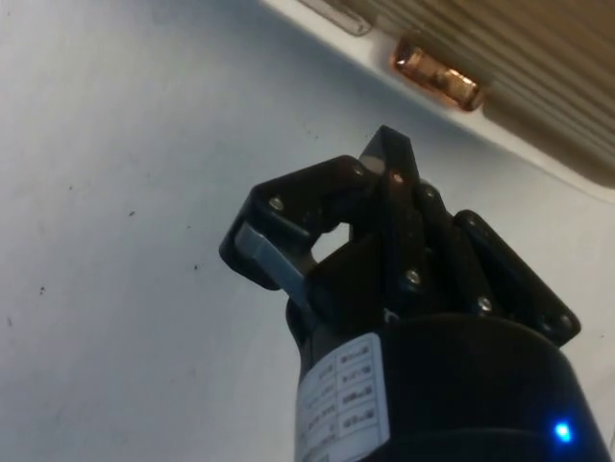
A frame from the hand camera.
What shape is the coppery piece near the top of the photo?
It's a short, elongated bar shape with rounded ends.
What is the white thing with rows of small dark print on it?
It's a printed label stuck on the black gripper body.
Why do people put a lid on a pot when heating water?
The lid traps heat and steam, so the water boils sooner.
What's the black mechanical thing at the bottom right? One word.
Gripper
depth from camera for the small amber handle at pixel 436,76
Answer in cm. A rough figure will do. Format: JSON
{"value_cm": 24}
